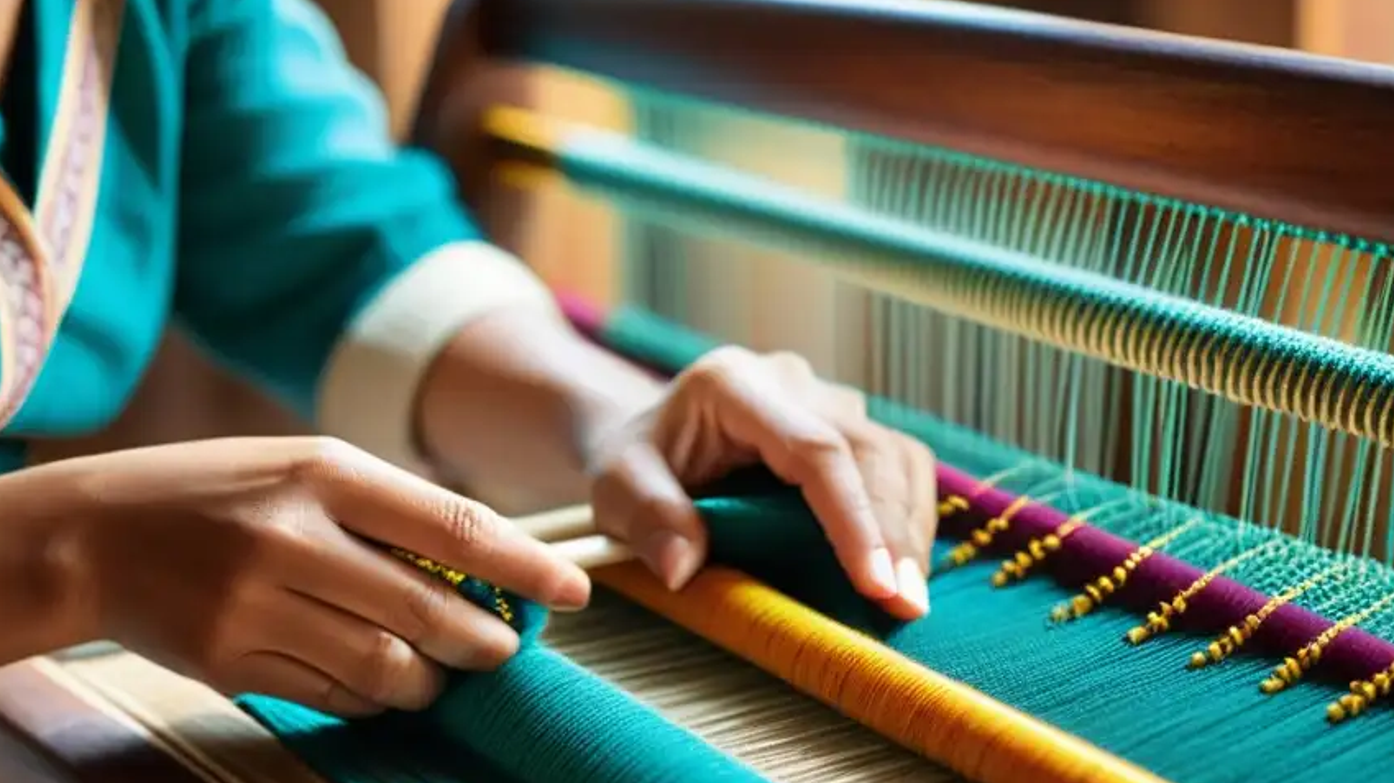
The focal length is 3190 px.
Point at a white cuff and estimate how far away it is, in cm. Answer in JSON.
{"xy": [416, 342], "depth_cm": 121.9}
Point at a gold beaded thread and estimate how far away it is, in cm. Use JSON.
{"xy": [1393, 673], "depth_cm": 90.8}
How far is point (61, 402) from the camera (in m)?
1.155
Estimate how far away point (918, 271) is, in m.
1.097
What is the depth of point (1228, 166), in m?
0.986
